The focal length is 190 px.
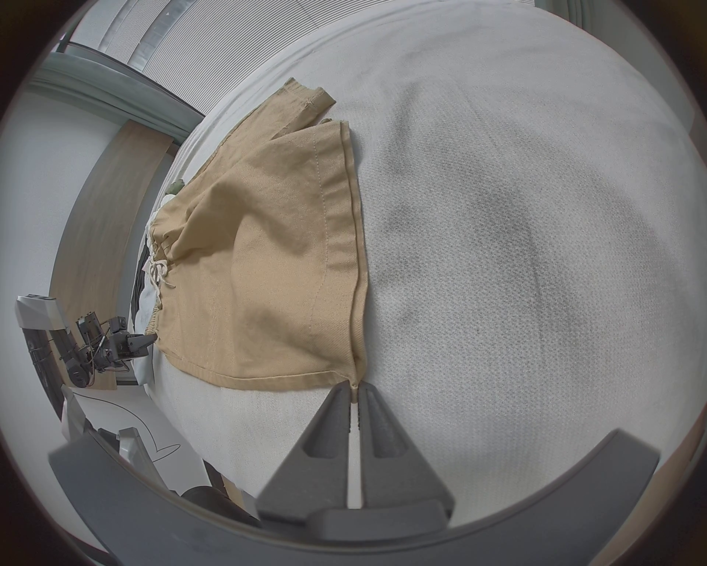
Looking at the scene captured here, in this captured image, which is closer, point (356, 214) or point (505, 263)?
point (505, 263)

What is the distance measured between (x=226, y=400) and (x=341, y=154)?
0.760 ft

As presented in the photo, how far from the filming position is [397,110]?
10.9cm

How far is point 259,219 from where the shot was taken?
130 millimetres

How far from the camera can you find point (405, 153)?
101mm

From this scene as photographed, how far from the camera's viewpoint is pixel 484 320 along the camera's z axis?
0.075 m

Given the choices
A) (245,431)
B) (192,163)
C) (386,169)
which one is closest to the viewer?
(386,169)

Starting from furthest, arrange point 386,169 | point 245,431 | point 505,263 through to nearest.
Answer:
1. point 245,431
2. point 386,169
3. point 505,263

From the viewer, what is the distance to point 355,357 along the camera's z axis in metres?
0.090

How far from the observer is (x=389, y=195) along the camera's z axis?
10.2 centimetres

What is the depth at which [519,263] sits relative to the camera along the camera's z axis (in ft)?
0.229

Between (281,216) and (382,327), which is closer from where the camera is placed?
(382,327)

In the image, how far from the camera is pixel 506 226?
73 millimetres

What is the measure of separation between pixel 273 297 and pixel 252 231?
0.198ft

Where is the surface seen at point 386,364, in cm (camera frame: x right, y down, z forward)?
(1.7, 3.9, 9.0)

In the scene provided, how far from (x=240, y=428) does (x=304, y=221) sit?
19.1cm

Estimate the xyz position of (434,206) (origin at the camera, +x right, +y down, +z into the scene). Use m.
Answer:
(0.042, -0.040, 0.090)

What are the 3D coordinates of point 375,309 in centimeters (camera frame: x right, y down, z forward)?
(1.1, 1.3, 9.7)

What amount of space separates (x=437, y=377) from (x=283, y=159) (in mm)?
165

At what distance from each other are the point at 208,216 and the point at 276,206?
9.5 centimetres

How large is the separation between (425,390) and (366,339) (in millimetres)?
39

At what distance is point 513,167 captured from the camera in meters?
0.072
